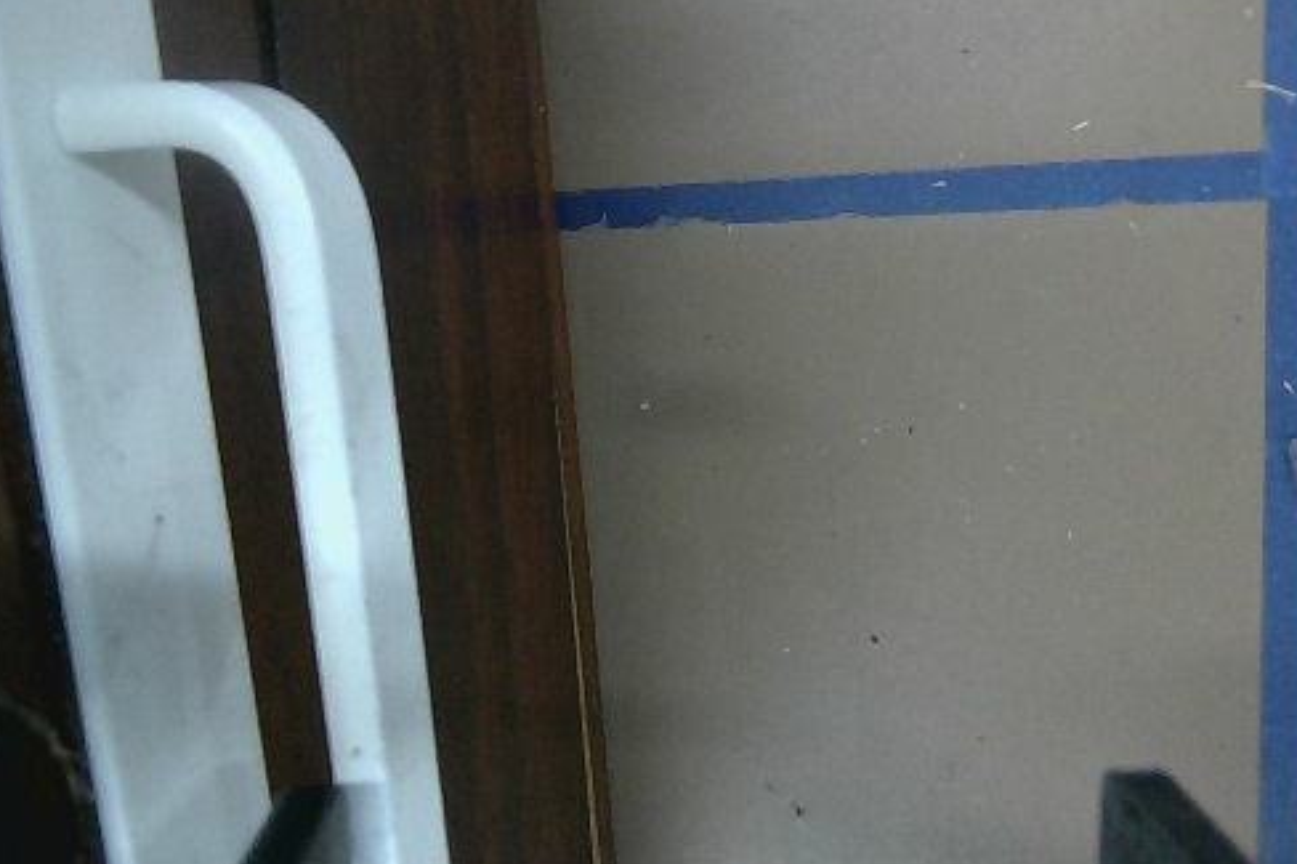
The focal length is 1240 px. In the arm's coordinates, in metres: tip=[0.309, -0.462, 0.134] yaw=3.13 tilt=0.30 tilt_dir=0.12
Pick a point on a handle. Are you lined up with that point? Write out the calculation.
Handle: at (83, 120)
Where the gripper would land: (851, 519)
Error right in the picture ≈ -0.064 m
Error up in the picture ≈ 0.088 m
Picture right, in the arm's axes = (cos(yaw), sin(yaw)) = (cos(3.13), sin(3.13)) = (-1.000, 0.012)
Picture up, in the arm's axes = (-sin(yaw), cos(yaw)) = (-0.012, -1.000)
Move = error right * picture right + error up * picture up = -0.064 * (-1.000, 0.012) + 0.088 * (-0.012, -1.000) = (0.063, -0.089) m
New position = tip + move = (0.309, -0.462) + (0.063, -0.089) = (0.372, -0.551) m
Distance to move = sqrt(0.063^2 + (-0.089)^2) = 0.109 m
Lined up (within 0.02 m)? 0.109 >= 0.02, so no
